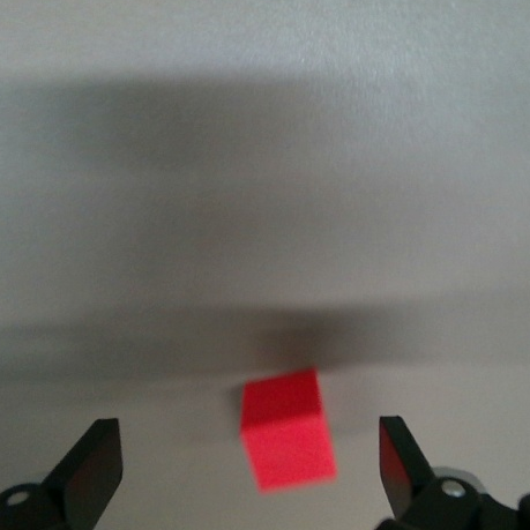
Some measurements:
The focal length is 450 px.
Which way should I jog the tool to line it up with the cube at <289, 430>, left or right?

right

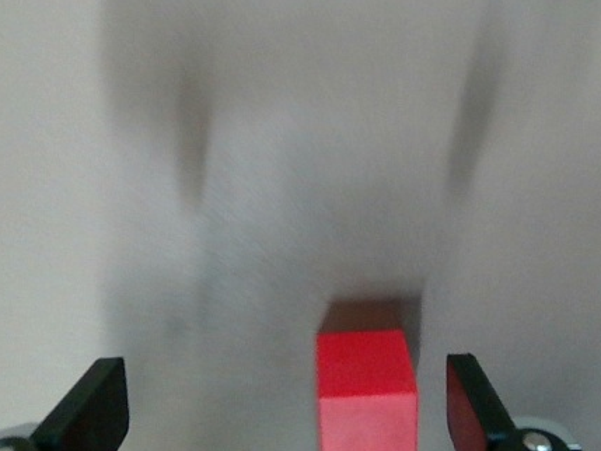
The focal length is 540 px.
Which way should I jog the tool to line it up with the red cube at <363, 416>, left or right?

right

